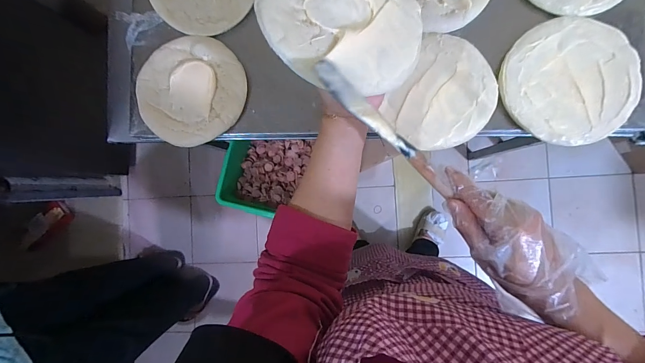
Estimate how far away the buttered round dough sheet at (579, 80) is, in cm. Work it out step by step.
Opposite edges: (497, 80), (642, 79)
Actual span ≈ 23.3 cm
Apparent span = √((642 − 497)² + (80 − 79)²) = 145 px
Focal length ≈ 310 px
Depth = focal length × actual span ÷ apparent span = 310 × 23.3 ÷ 145 = 49.8 cm
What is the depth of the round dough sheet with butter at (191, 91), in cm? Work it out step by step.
Opposite edges: (135, 91), (248, 91)
Actual span ≈ 20.5 cm
Apparent span = 248 − 135 = 113 px
Depth = focal length × actual span ÷ apparent span = 310 × 20.5 ÷ 113 = 56.2 cm
